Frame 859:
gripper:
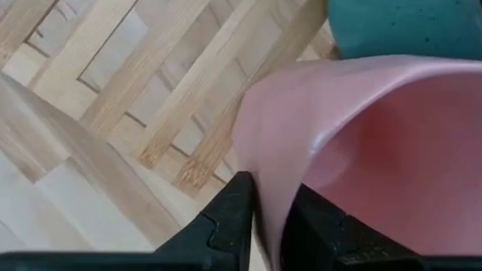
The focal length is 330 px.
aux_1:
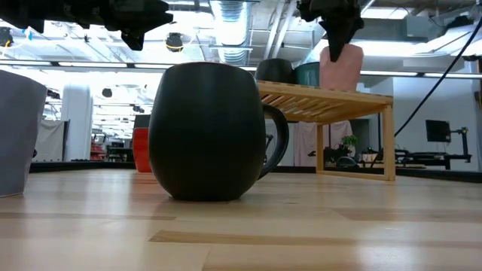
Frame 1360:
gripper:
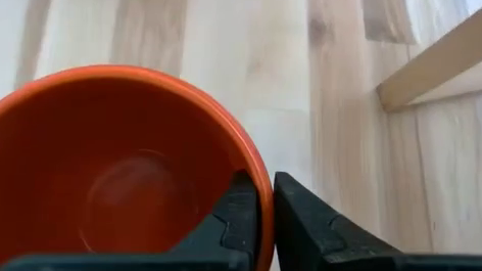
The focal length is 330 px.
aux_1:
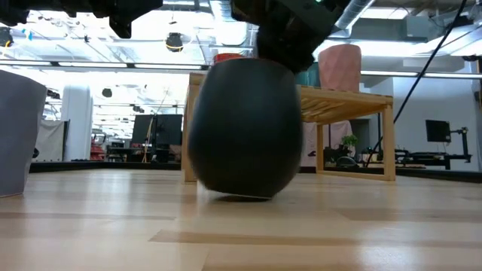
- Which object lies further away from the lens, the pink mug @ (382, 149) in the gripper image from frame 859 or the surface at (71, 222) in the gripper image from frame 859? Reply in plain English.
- The surface at (71, 222) in the gripper image from frame 859, it's more distant.
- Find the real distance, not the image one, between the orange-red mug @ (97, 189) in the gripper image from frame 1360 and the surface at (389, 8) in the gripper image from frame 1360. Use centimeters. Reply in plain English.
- I'd say 24.7 cm.
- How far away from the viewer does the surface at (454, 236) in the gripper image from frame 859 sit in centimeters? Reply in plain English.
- Depth: 12.7 cm.
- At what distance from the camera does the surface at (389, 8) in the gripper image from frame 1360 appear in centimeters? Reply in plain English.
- That's 25.9 cm.
